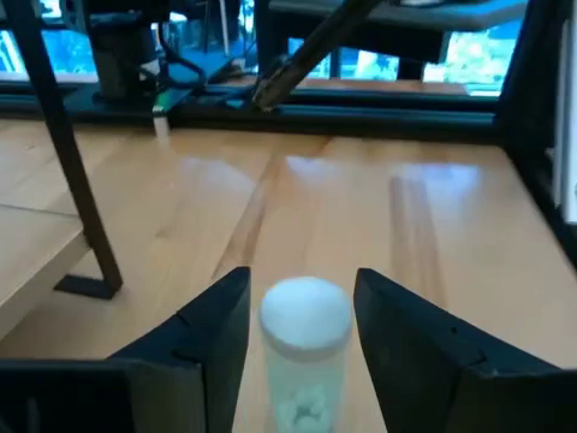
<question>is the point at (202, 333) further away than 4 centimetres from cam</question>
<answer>yes</answer>
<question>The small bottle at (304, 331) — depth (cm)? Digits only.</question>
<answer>9.4</answer>
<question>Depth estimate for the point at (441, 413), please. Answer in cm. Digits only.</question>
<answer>6.2</answer>
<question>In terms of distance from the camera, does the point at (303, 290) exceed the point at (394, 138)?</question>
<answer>no</answer>
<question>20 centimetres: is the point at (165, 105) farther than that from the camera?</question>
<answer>yes</answer>
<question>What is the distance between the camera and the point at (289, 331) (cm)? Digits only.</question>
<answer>9.5</answer>
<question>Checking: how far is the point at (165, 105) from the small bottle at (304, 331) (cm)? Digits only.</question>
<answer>32.3</answer>
